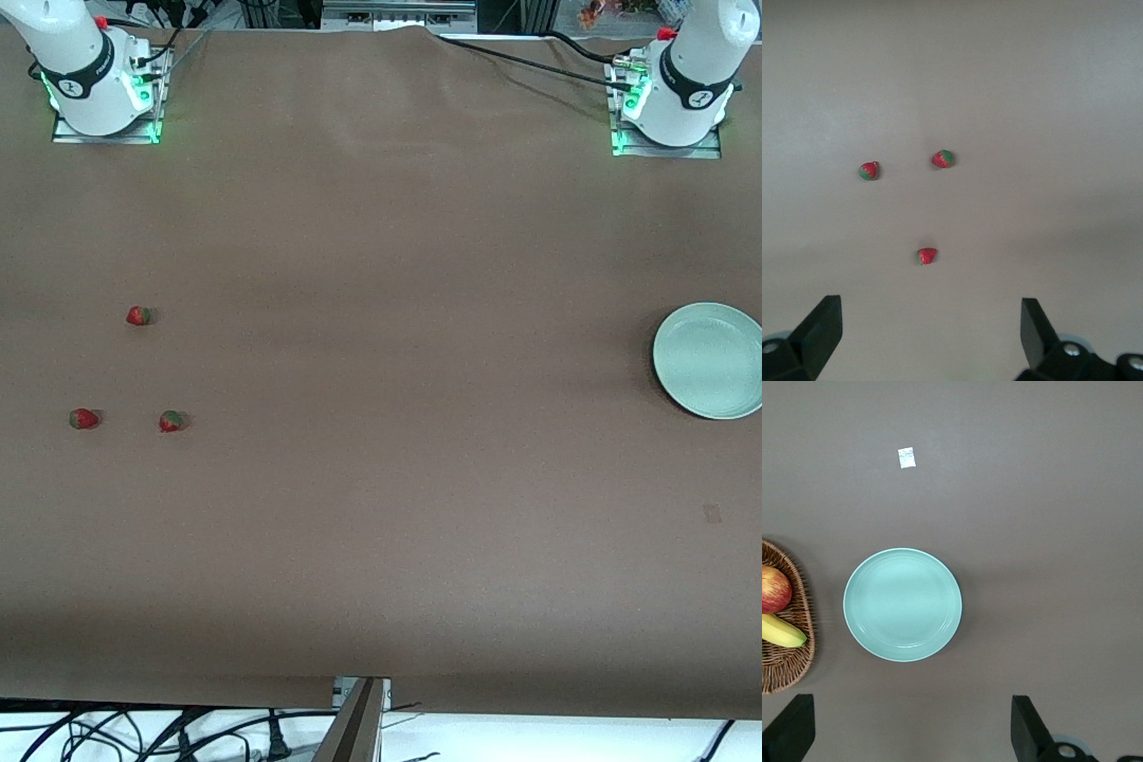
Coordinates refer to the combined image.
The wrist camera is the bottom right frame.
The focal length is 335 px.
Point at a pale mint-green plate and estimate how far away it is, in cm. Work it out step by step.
Location: (903, 603)
Edge pixels: (861, 563), (944, 646)
Size in pixels = √((944 - 861)² + (646 - 563)²) = 117 px
True size ≈ 19.7 cm
Depth = focal length · true size / size in pixels = 335 · 19.7 / 117 = 56.4 cm
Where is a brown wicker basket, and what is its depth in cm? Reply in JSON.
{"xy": [769, 676], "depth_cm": 58.6}
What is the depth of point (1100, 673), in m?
0.61
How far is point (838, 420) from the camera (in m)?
0.52
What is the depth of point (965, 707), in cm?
62.3
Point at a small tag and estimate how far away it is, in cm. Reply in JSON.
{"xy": [906, 457], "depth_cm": 53.0}
